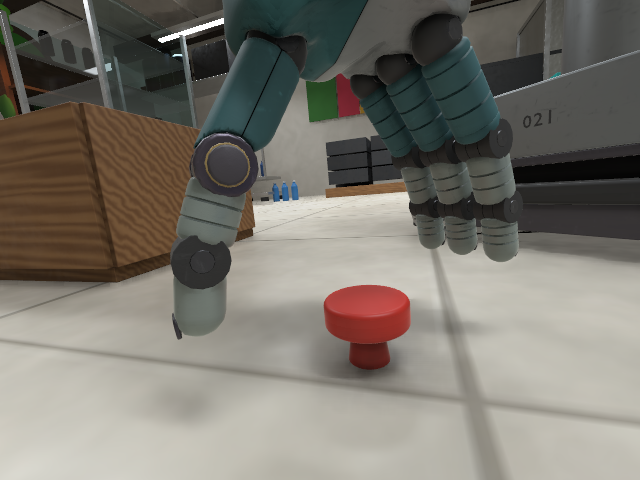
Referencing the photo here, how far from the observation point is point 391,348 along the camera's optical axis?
252mm

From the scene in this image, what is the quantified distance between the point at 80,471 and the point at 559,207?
63.4 centimetres

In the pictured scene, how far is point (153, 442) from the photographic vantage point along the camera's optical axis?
0.176m

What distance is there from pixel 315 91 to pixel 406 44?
6.477m

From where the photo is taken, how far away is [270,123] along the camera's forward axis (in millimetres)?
169

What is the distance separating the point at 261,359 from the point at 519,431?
0.185 m

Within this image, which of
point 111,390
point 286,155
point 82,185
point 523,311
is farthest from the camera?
point 286,155

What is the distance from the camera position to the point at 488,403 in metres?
0.183

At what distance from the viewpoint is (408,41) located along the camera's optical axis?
0.196m

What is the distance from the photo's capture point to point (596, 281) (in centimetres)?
35.6

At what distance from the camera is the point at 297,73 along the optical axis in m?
0.175

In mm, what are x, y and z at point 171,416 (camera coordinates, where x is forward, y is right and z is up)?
(196, -99, -118)

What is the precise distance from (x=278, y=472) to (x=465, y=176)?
0.248m

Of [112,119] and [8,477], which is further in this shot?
[112,119]

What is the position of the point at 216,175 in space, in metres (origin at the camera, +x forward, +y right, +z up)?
(0.154, -0.054, 0.034)

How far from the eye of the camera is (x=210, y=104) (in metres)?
6.813

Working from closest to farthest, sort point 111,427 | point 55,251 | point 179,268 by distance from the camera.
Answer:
1. point 179,268
2. point 111,427
3. point 55,251

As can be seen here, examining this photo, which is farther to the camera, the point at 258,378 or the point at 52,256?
the point at 52,256

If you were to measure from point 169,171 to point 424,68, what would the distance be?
62.4 cm

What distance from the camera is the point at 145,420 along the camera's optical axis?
194 mm

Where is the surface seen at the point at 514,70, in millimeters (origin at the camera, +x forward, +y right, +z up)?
(3879, 2575, 2244)

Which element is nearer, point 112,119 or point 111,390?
point 111,390

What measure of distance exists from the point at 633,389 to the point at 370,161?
425.5cm
